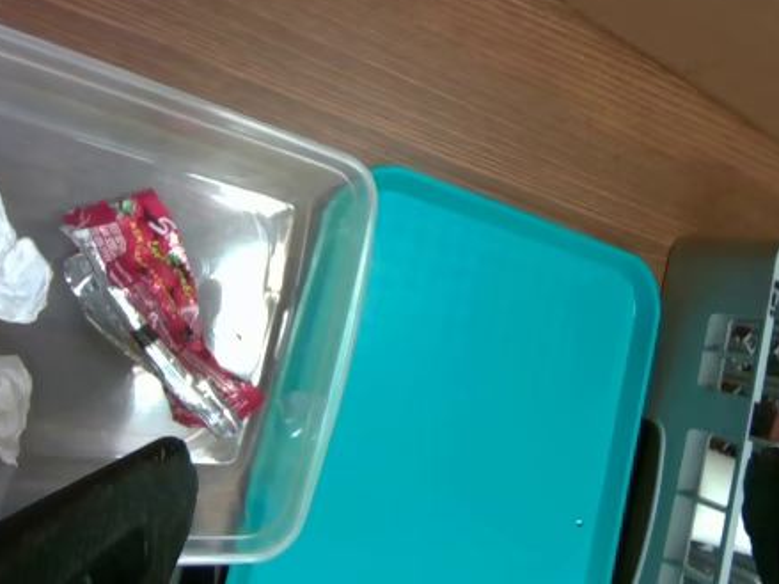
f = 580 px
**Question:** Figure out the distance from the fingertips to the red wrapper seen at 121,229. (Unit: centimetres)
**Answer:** 26 centimetres

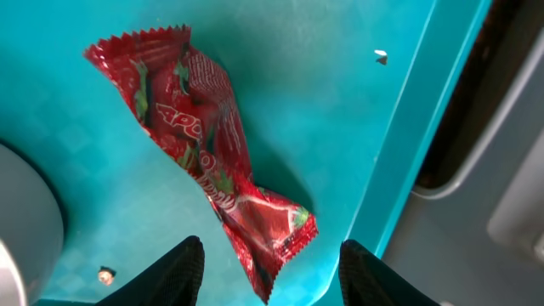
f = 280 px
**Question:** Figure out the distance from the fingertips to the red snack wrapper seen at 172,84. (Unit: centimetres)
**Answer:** 6 centimetres

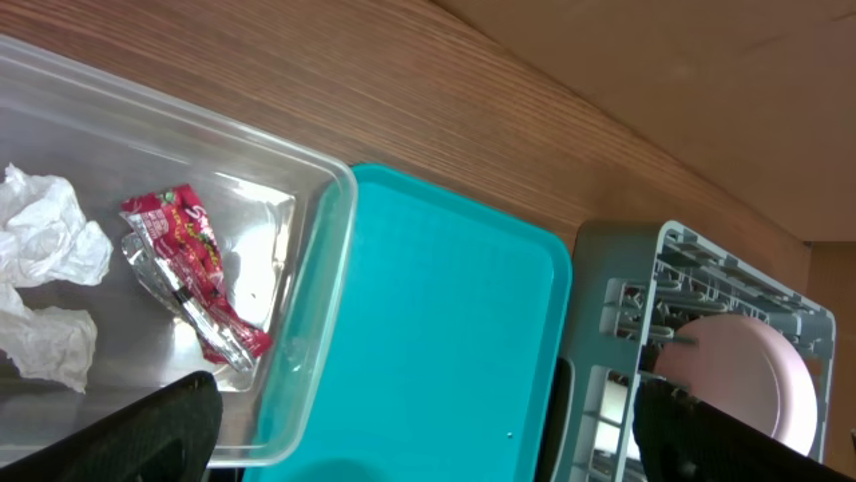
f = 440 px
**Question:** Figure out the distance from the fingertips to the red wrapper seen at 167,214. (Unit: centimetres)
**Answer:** 26 centimetres

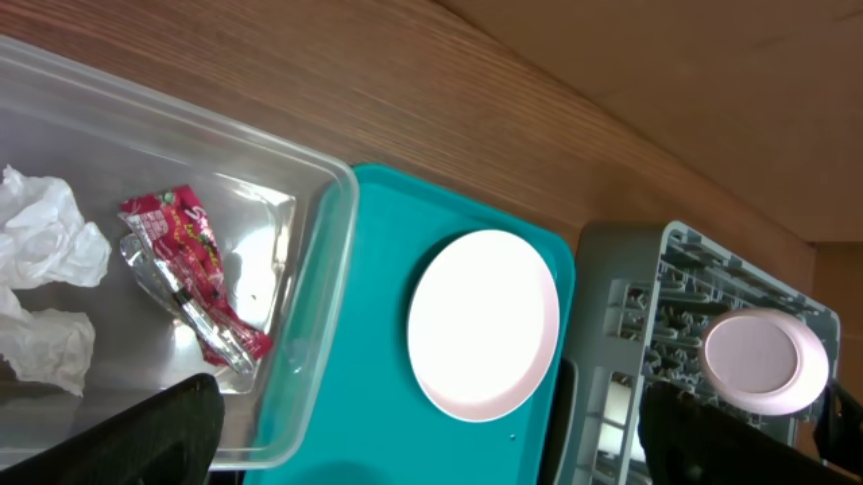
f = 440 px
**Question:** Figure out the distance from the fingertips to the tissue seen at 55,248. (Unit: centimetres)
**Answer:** 28 centimetres

